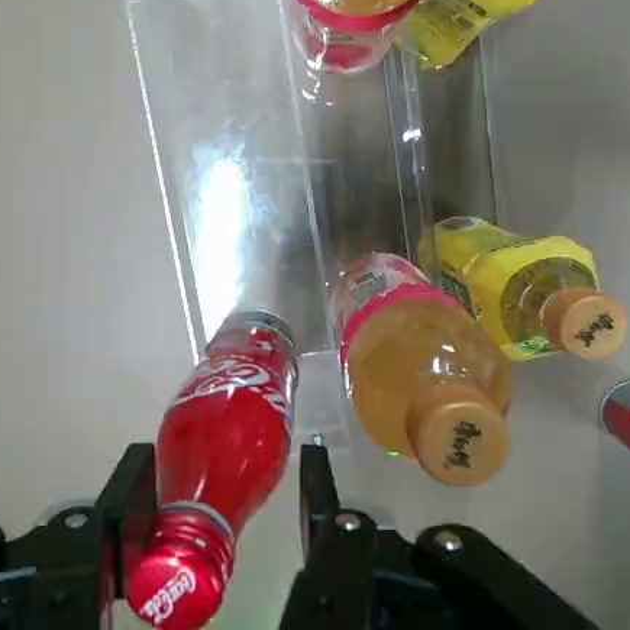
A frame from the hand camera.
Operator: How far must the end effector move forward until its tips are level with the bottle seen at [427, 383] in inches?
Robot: Looks like 1.8 inches.
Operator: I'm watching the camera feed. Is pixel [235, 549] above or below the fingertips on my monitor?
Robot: In the image, pixel [235, 549] is below the fingertips.
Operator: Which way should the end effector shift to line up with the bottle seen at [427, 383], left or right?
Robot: Right, that's it.
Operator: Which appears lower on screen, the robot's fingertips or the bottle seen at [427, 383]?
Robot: The robot's fingertips are lower in the camera image.
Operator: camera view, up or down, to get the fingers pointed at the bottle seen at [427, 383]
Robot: Up, as the camera sees it.
